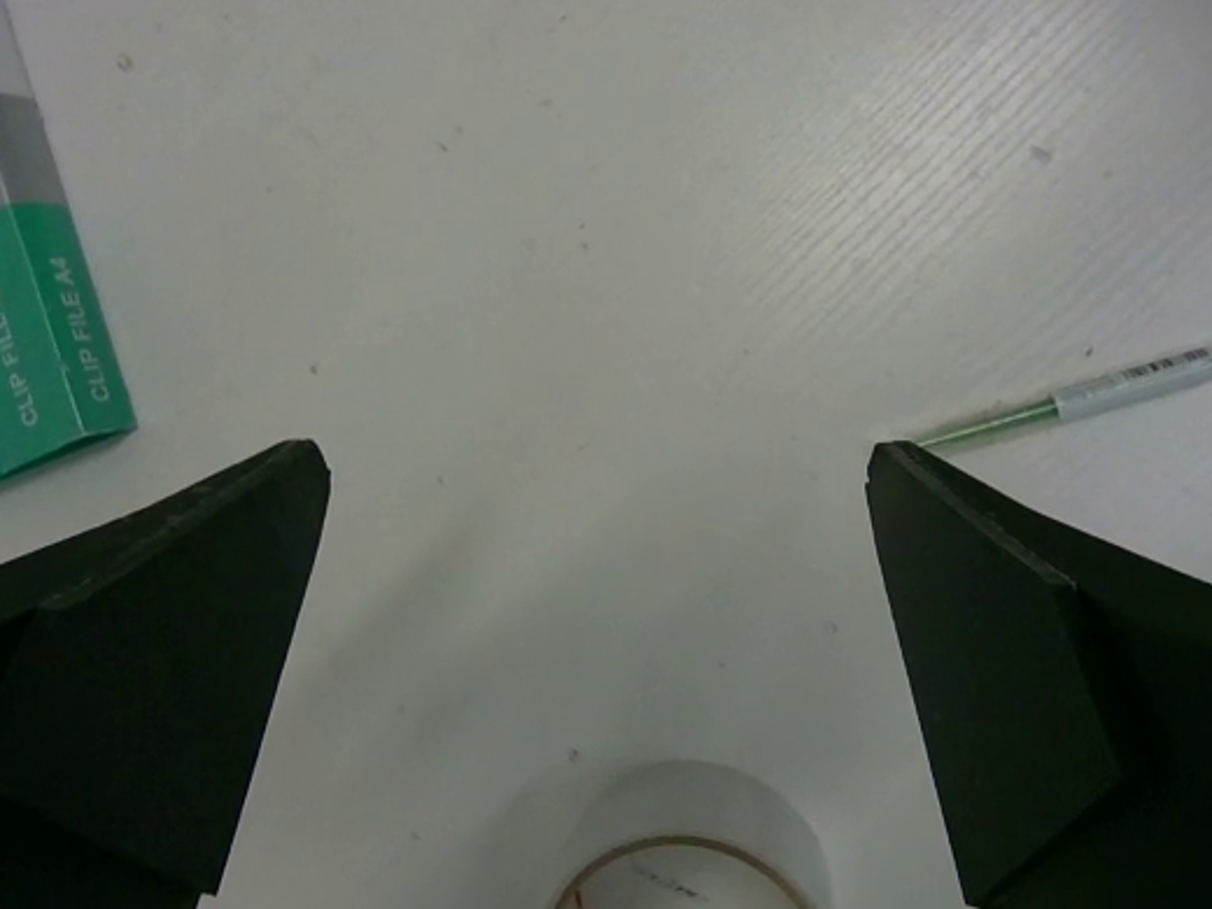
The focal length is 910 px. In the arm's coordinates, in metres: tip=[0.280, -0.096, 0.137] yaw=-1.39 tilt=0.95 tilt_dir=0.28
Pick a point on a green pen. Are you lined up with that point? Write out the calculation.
Green pen: pixel (1133, 378)
Going straight down, the gripper lands at: (675, 438)
Offset right in the picture ≈ 0.135 m
Offset up in the picture ≈ 0.016 m
Picture right, in the arm's axes = (cos(yaw), sin(yaw)) = (cos(-1.39), sin(-1.39)) = (0.180, -0.984)
Picture up, in the arm's axes = (-sin(yaw), cos(yaw)) = (0.984, 0.180)
Move = offset right * picture right + offset up * picture up = 0.135 * (0.180, -0.984) + 0.016 * (0.984, 0.180) = (0.040, -0.130) m
Target = tip + move = (0.280, -0.096) + (0.040, -0.130) = (0.320, -0.226) m
Length of the move = sqrt(0.040^2 + (-0.130)^2) = 0.136 m
Lined up (within 0.02 m)? 0.136 >= 0.02, so no
